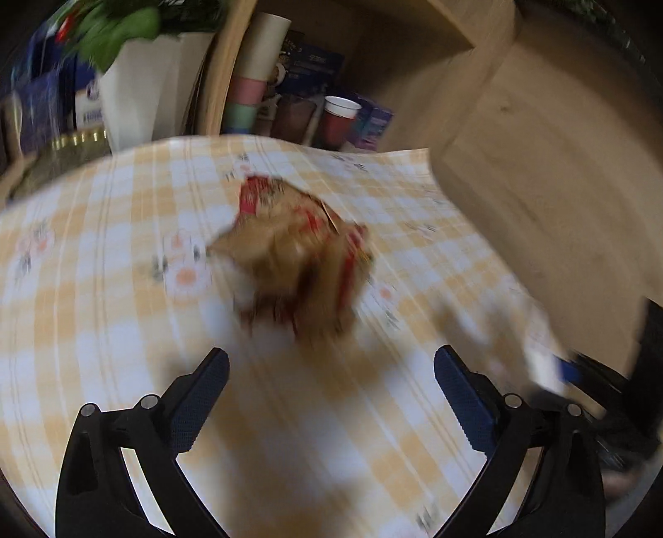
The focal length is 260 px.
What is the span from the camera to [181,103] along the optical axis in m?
0.245

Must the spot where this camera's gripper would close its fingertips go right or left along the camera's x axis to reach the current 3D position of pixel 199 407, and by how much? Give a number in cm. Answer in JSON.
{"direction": "left", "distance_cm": 4.7}

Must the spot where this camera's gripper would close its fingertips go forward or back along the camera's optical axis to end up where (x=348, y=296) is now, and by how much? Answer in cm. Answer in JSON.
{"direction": "forward", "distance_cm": 2.0}

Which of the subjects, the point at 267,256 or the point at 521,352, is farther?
the point at 521,352

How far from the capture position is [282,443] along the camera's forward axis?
132 millimetres

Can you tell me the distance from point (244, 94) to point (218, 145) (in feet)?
0.287

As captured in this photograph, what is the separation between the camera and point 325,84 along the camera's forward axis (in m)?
0.529

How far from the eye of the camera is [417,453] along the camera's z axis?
0.504 feet

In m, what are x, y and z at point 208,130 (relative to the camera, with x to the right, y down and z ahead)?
(-0.159, -0.191, 0.268)

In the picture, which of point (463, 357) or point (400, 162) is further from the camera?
point (400, 162)

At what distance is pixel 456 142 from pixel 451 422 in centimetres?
60.4

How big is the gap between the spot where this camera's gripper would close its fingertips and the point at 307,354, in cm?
5.5

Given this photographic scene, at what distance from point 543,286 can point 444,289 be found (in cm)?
35.5

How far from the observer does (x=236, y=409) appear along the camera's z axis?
0.136 meters

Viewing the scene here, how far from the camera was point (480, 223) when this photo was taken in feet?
1.706

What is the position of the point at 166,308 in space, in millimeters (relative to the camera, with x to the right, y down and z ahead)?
(-117, 24, 155)

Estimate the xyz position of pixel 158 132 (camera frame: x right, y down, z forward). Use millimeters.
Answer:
(-232, -194, 249)

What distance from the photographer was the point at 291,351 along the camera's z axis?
0.575 ft

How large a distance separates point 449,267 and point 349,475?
288 millimetres

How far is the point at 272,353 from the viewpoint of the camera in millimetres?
169

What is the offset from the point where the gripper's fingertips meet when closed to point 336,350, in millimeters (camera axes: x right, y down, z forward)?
(6, 23, 58)

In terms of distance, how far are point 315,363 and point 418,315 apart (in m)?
0.123

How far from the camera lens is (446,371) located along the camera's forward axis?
0.311 feet

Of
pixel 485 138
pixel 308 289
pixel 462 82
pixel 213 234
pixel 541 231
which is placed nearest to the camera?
pixel 308 289

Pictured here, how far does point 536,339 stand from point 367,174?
41.4 centimetres

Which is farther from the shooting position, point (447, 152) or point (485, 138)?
point (447, 152)

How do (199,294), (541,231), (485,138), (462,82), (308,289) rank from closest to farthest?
(308,289)
(199,294)
(462,82)
(541,231)
(485,138)
